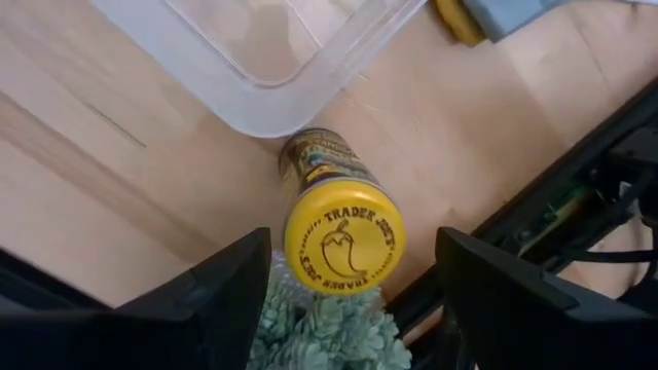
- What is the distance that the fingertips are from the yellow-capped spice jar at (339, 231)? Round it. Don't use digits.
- two centimetres
